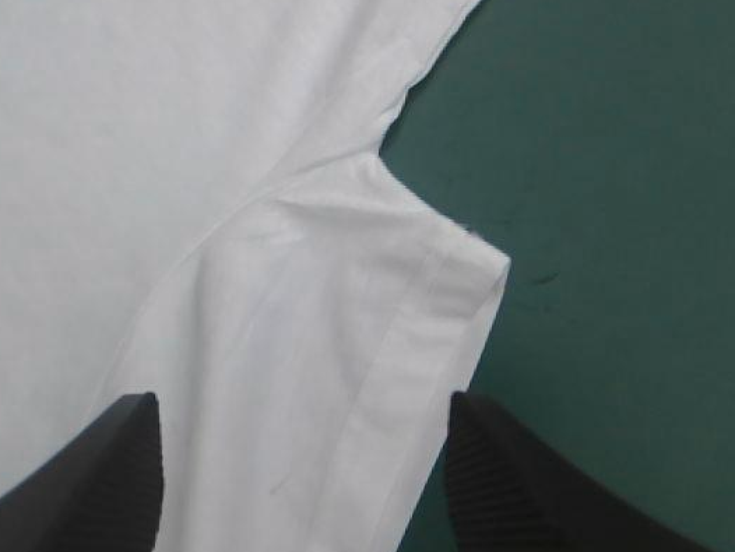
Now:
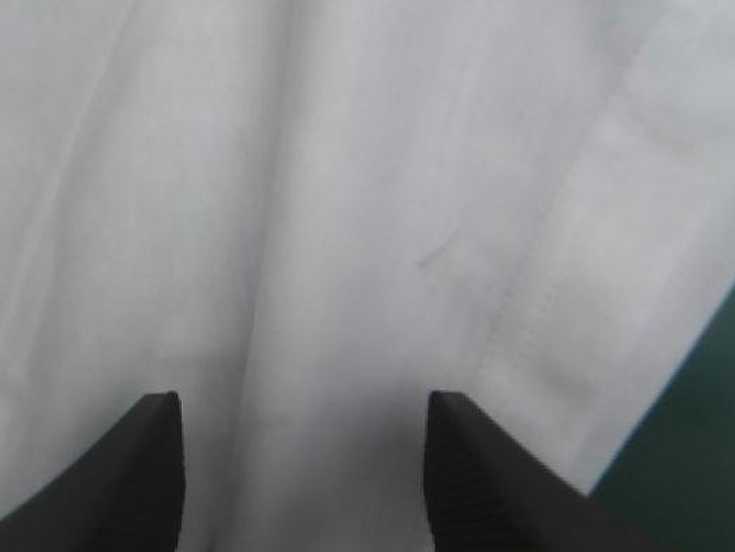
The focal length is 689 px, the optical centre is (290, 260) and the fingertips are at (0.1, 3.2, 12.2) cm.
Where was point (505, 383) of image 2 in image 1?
out of view
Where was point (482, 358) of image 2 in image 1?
[306, 543]
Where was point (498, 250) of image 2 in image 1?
[309, 482]
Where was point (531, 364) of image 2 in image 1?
[330, 543]
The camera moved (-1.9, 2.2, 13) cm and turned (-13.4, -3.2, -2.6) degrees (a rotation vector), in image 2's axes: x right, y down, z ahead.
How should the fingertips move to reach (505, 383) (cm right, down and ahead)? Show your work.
In image 1: out of view, so can't triangulate
Estimated depth ≈ 12.6 cm
Right of the camera = (x - centre x) · depth / focal length = (505 - 290) · 12.6 / 689 = 3.9 cm
Down from the camera = (y - centre y) · depth / focal length = (383 - 260) · 12.6 / 689 = 2.2 cm
Offset = (right, down, depth) - fingertips = (3.9, 2.2, 12.6) - (0.1, 3.2, 12.2) = (3.8, -1.0, 0.4) cm
Between the fingers? maybe
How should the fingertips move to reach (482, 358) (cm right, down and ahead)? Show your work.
In image 1: (306, 543)
Lens distortion: small
Corrected for the turn = (306, 543) rotated by (13.4, 3.2, 2.6) degrees = (334, 370)
Disparity in x = 334 - 482 = -148 px
Pixels from centre = 334 - 290 = 44 px
Depth = (focal length · move right - pixels from centre · move ahead) / disparity = (689 · (-1.9) - 44 · 13) / (-148) = (-1309.1 - 572) / (-148) = -1881.1 / (-148) = 12.7 cm
Right of the camera = (x - centre x) · depth / focal length = (482 - 290) · 12.7 / 689 = 3.5 cm
Down from the camera = (y - centre y) · depth / focal length = (358 - 260) · 12.7 / 689 = 1.8 cm
Offset = (right, down, depth) - fingertips = (3.5, 1.8, 12.7) - (0.1, 3.2, 12.2) = (3.4, -1.4, 0.5) cm
Between the fingers? maybe
